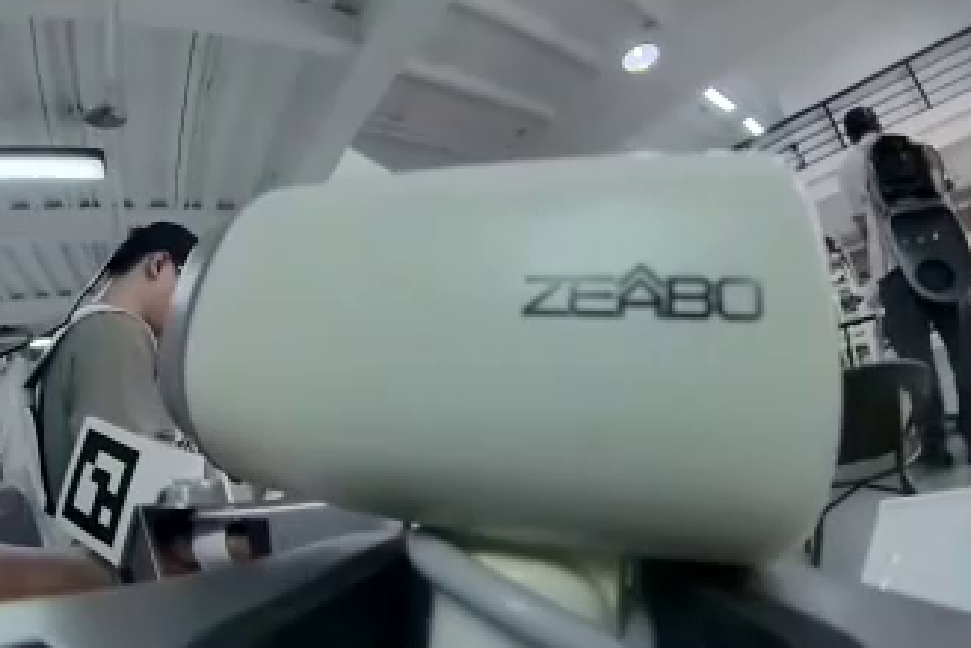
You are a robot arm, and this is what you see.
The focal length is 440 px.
### how wide would u say the barrel is
(A) 68 mm
(B) 112 mm
(A) 68 mm

